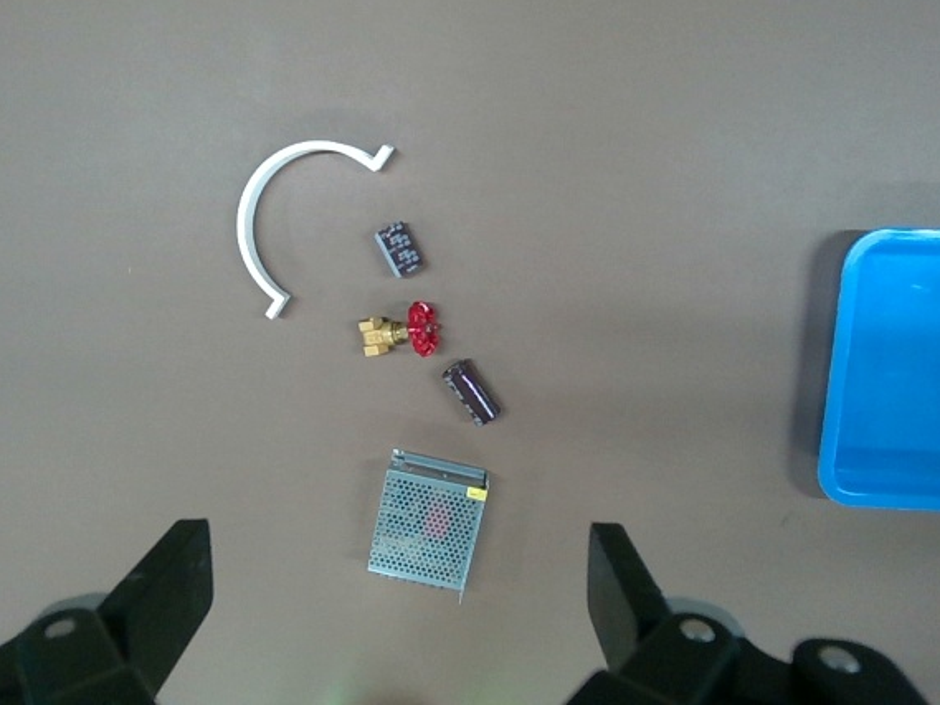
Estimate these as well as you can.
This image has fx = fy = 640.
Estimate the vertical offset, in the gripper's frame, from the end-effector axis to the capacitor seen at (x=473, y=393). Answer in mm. 51mm down
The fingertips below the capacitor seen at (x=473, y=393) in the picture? yes
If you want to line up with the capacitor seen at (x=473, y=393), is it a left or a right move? right
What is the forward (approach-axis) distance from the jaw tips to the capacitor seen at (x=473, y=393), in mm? 445mm
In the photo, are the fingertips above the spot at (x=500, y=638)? yes
